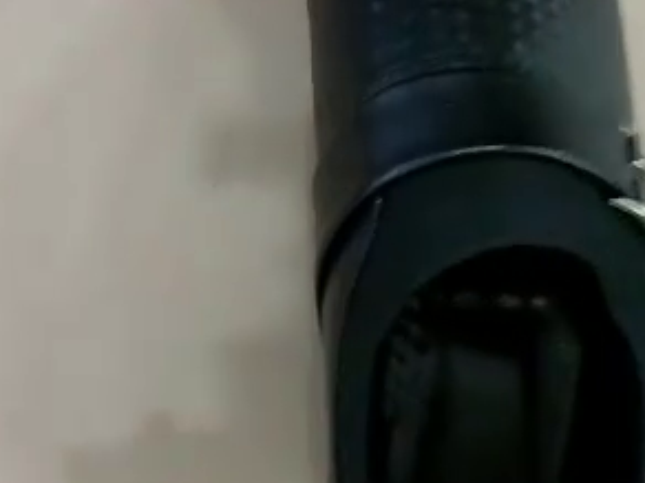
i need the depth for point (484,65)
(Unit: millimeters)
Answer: It's roughly 154 millimetres from the lens.
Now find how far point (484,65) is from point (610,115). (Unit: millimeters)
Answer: approx 30 millimetres
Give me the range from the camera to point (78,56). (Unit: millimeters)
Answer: About 221 millimetres from the camera.
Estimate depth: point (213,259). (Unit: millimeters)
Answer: Roughly 226 millimetres from the viewpoint.
